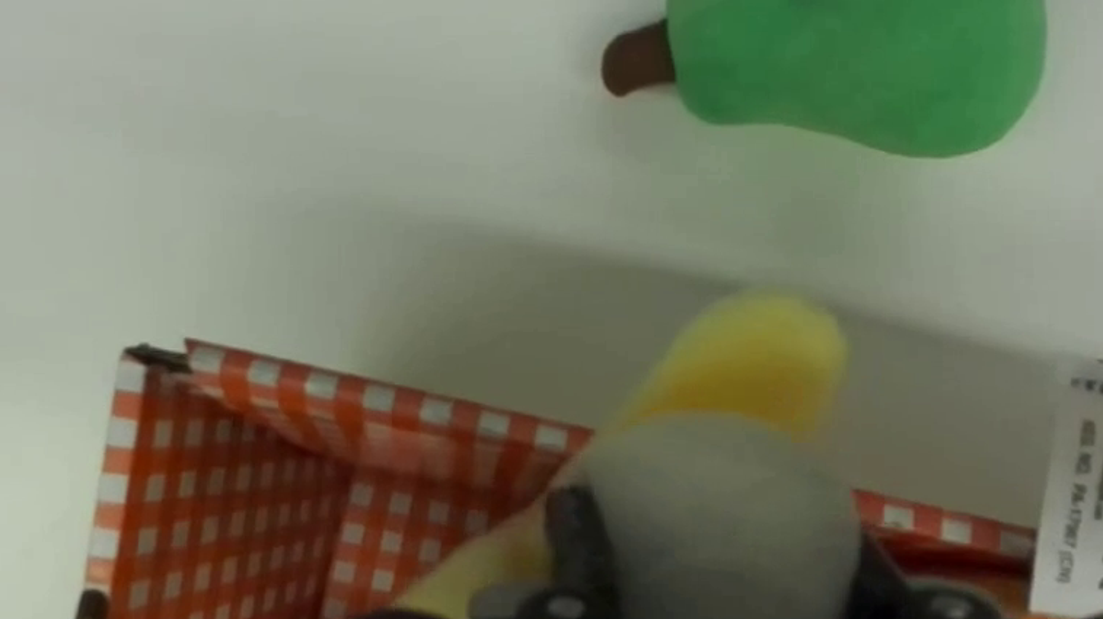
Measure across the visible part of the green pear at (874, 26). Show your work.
Real size: about 8.9 cm
Edge pixels: (647, 26), (1046, 26)
Size in the image = 1046 - 647 = 399 px
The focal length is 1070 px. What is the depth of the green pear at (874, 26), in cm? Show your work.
Distance from the camera = focal length * real size / size in the image = 1070 * 8.9 / 399 = 23.9 cm
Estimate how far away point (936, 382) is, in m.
0.280
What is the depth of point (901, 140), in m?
0.241
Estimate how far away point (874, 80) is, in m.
0.235
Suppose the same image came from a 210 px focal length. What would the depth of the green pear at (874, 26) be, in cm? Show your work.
Distance from the camera = focal length * real size / size in the image = 210 * 8.9 / 399 = 4.7 cm
